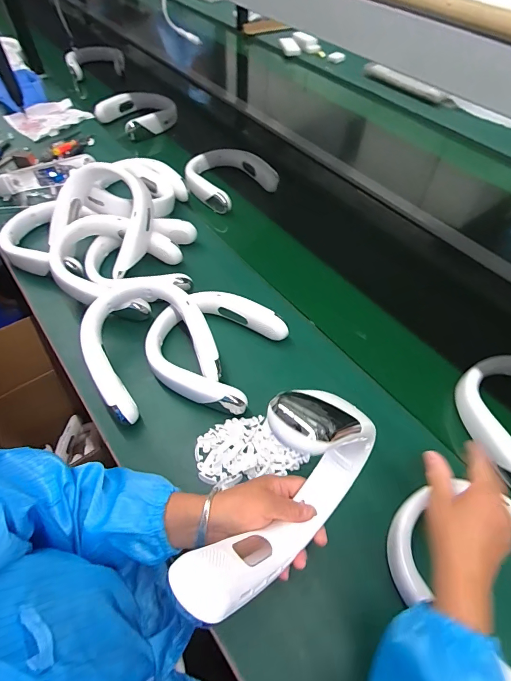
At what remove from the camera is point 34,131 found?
0.94 metres

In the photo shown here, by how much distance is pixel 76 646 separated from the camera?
260mm

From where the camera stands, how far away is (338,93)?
5.532 ft

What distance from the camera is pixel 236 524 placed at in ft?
1.19

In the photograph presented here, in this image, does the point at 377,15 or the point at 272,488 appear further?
the point at 377,15

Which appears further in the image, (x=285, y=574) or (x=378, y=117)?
(x=378, y=117)

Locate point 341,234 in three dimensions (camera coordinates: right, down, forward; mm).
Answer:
(456, -563, 1928)

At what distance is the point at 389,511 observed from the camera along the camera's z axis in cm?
51.8

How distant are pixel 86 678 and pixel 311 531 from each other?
23.1cm

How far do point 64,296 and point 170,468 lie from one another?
37.3cm

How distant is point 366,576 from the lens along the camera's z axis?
18.71 inches

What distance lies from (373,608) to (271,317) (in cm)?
42.5

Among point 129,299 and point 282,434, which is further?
point 129,299

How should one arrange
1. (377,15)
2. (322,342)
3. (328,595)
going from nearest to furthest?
1. (328,595)
2. (322,342)
3. (377,15)

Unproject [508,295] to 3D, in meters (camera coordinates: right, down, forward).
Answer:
(1.090, -0.192, 1.568)

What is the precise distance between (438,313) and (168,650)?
1.75 meters

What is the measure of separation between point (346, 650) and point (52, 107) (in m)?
1.33

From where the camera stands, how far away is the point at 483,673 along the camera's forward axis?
0.28m

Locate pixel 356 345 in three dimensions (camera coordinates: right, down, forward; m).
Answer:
(0.185, 0.009, 0.667)

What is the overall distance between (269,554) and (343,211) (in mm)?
1780

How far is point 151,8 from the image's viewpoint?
6.282 feet

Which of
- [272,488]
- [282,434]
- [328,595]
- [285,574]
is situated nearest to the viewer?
[282,434]

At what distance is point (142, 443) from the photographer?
53.2cm
